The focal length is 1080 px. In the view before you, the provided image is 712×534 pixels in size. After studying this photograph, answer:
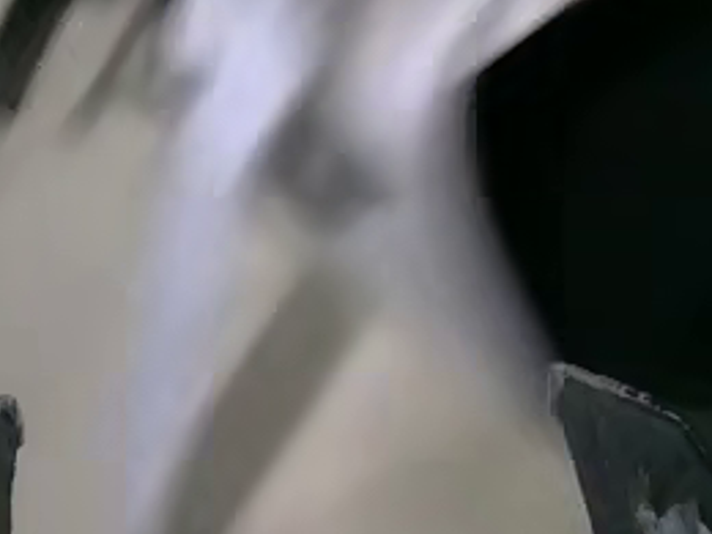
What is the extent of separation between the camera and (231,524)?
0.195 m

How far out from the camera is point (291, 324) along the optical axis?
0.206 metres

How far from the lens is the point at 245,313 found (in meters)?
0.213

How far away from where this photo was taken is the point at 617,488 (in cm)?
9.2

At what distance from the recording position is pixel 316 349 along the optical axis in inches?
7.92

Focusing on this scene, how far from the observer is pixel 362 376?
194 mm

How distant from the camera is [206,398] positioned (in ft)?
0.689

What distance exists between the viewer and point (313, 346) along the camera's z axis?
20.2 cm

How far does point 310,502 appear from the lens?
18.9 centimetres
